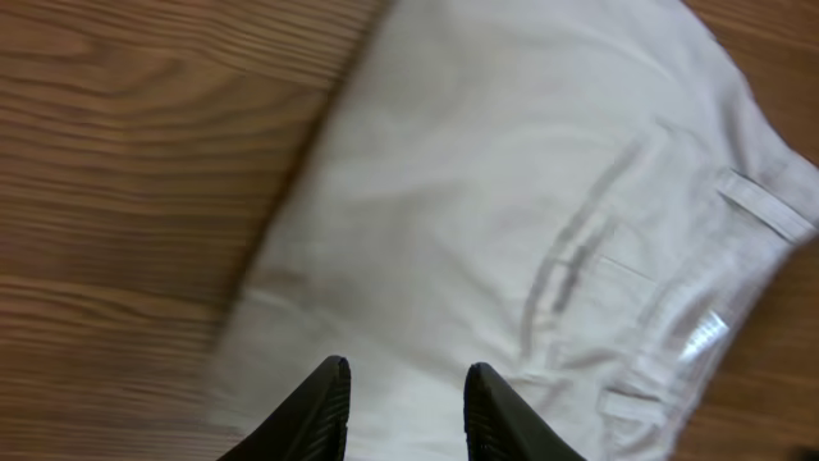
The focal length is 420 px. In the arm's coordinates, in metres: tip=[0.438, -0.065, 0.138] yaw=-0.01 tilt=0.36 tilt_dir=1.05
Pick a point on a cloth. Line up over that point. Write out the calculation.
Cloth: at (547, 217)
Where the gripper would land: (363, 254)
Error right in the picture ≈ 0.110 m
Error up in the picture ≈ 0.021 m
Picture right, in the arm's axes = (cos(yaw), sin(yaw)) = (cos(-0.01), sin(-0.01)) = (1.000, -0.010)
Picture up, in the arm's axes = (-sin(yaw), cos(yaw)) = (0.010, 1.000)
Move = error right * picture right + error up * picture up = 0.110 * (1.000, -0.010) + 0.021 * (0.010, 1.000) = (0.110, 0.020) m
Target = tip + move = (0.438, -0.065) + (0.110, 0.020) = (0.548, -0.045) m
Length of the move = sqrt(0.110^2 + 0.020^2) = 0.112 m
Already lined up (within 0.02 m)? 0.112 >= 0.02, so no
